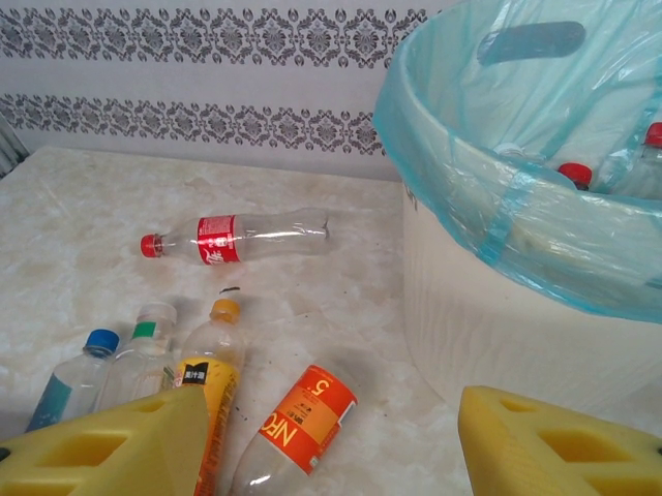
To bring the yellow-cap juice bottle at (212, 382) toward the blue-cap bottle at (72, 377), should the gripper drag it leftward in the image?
yes
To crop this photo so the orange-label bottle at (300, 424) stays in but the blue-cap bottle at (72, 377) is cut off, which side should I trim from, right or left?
left
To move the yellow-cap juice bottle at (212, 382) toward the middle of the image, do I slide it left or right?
right
